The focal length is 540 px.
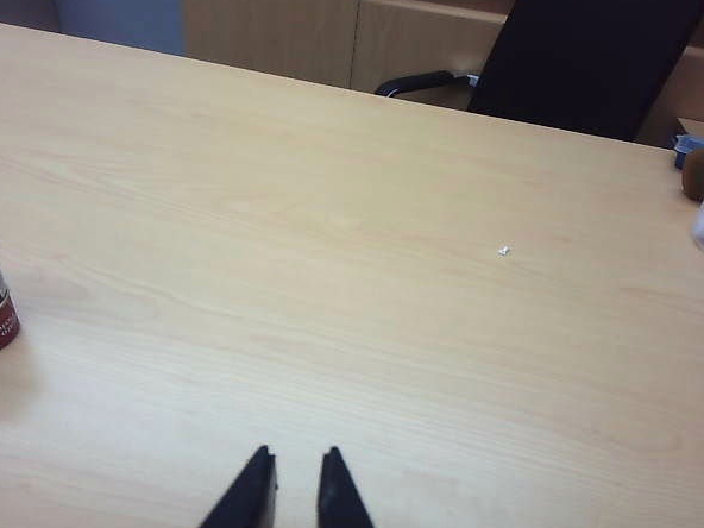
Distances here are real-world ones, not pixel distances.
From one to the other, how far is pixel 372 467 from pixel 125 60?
0.86m

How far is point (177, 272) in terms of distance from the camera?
20.44 inches

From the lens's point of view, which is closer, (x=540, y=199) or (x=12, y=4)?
(x=540, y=199)

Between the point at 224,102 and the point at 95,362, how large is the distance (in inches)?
21.31

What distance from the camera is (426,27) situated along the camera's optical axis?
4.988 feet

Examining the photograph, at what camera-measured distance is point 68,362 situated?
16.64 inches

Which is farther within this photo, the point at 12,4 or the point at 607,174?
the point at 12,4

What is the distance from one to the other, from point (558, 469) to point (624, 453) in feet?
0.20

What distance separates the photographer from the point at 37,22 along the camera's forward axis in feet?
7.39

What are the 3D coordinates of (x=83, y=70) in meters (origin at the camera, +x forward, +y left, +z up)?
(0.885, 0.439, 0.316)

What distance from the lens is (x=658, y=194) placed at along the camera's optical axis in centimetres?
77.4

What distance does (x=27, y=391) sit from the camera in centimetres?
39.7

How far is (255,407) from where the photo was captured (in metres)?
0.41

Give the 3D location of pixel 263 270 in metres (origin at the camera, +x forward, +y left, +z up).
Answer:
(0.537, 0.088, -0.006)

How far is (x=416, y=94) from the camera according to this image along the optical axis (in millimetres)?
1599

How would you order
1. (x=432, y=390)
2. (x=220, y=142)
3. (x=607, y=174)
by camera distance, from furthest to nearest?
(x=607, y=174) → (x=220, y=142) → (x=432, y=390)

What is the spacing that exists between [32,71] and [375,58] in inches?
38.80

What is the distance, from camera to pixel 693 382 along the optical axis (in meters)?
0.49

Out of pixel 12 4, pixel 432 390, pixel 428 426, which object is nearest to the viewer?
pixel 428 426

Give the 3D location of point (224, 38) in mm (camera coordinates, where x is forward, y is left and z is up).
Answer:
(1655, 392, 691)

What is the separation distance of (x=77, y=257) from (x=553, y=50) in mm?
1187

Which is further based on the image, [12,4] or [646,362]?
[12,4]

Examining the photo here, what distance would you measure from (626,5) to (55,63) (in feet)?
3.73
